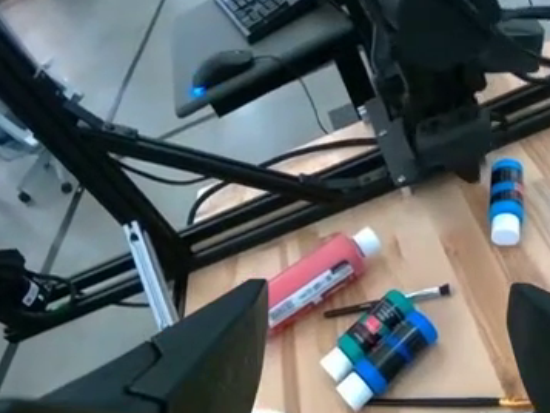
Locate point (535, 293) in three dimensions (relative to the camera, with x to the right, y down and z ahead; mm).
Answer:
(50, 17, 91)

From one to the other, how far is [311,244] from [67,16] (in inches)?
220.75

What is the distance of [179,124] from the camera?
10.280 ft

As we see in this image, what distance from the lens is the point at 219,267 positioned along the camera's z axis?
2.178 feet

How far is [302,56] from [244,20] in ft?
0.703

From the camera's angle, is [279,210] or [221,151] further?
[221,151]

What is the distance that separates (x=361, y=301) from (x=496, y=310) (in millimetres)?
138

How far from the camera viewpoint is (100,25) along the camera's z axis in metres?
4.920

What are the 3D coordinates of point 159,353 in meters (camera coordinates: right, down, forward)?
(-0.016, 0.021, 0.074)

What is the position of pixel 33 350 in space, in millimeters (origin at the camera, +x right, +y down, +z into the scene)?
(-1010, 610, 2243)

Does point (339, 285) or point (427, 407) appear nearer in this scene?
point (427, 407)

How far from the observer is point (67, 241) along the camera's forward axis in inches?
110.68

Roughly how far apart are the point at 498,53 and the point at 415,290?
239 millimetres

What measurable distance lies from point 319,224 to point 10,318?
442 mm

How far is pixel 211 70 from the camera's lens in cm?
91.6

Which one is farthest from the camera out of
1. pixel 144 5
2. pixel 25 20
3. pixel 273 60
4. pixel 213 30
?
pixel 25 20

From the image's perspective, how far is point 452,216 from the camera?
538 mm

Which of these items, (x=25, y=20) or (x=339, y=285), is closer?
(x=339, y=285)

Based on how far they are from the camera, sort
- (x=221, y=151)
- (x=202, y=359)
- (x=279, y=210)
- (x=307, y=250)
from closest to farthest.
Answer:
(x=202, y=359)
(x=307, y=250)
(x=279, y=210)
(x=221, y=151)

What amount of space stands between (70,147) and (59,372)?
1.779 metres

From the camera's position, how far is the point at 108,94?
3.740 meters

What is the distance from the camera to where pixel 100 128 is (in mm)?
552

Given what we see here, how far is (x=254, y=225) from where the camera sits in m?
0.669
